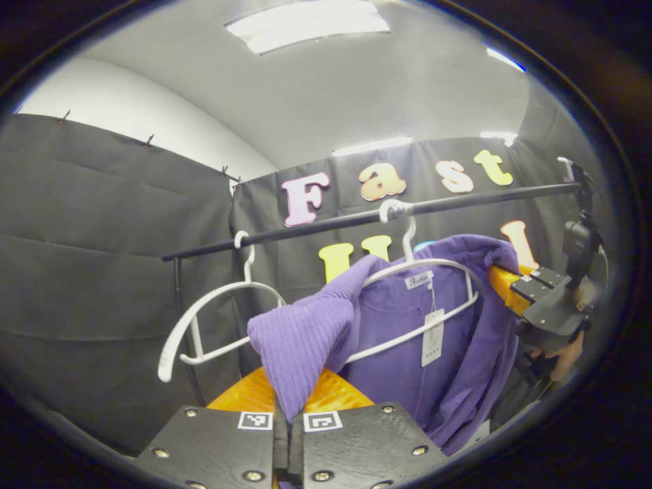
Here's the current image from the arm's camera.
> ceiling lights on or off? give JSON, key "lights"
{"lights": "on"}
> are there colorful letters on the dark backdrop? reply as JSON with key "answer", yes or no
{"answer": "yes"}
> Give me the depth of the spot at (204, 283).
937 mm.
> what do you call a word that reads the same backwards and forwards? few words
a palindrome
> Which would the camera see as farther away: the paper tag at (432, 337) or the spot at (296, 386)?
The paper tag at (432, 337).
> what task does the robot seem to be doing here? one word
Hanging
> How far is the black rail at (324, 227) from where the picture was taken?
320 mm.
